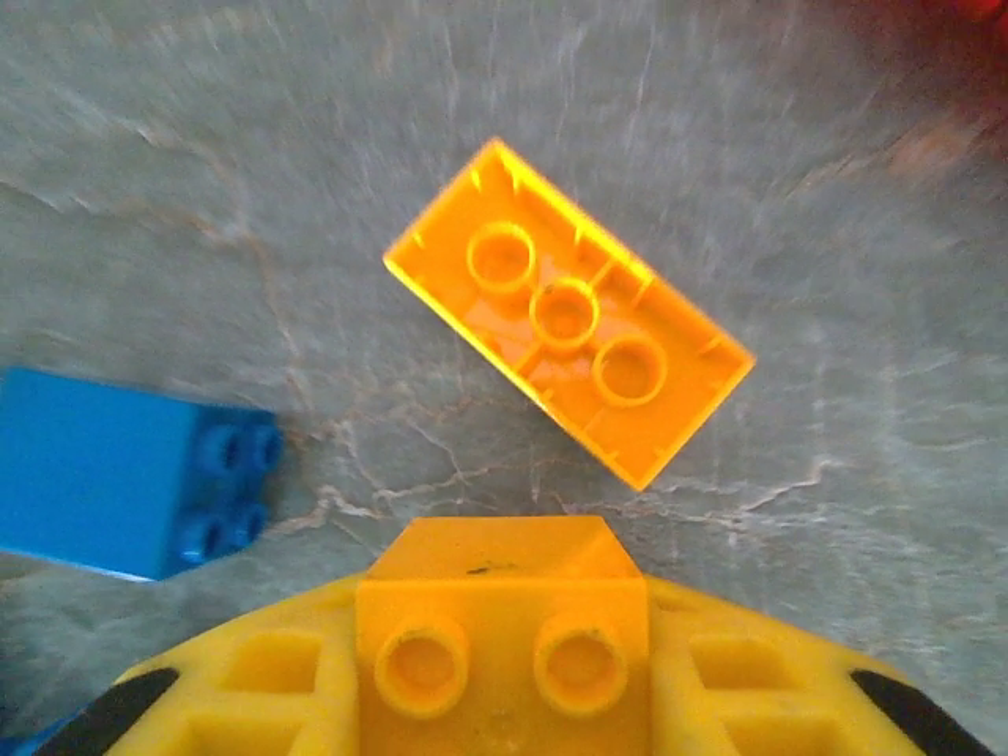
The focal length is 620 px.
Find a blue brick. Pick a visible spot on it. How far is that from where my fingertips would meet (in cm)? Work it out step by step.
Where the fingertips would meet: pixel (512, 604), depth ≈ 9.3 cm
Blue brick: pixel (126, 471), depth ≈ 10.7 cm
Forward = object depth - fingertip depth = 10.7 - 9.3 = 1.4 cm
Right of the fingertips ≈ -6.7 cm
Down from the fingertips ≈ -1.8 cm
Total distance = sqrt(forward^2 + right^2 + down^2) = sqrt(1.4^2 + (-6.7)^2 + (-1.8)^2) = 7.1 cm
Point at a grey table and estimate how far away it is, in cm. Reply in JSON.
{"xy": [189, 189], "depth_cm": 14.5}
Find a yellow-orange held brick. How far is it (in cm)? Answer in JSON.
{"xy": [506, 654], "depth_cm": 6.7}
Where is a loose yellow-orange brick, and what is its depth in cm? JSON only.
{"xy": [567, 334], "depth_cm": 11.6}
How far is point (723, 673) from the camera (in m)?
0.07
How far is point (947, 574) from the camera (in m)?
0.12
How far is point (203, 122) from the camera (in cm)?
14.6
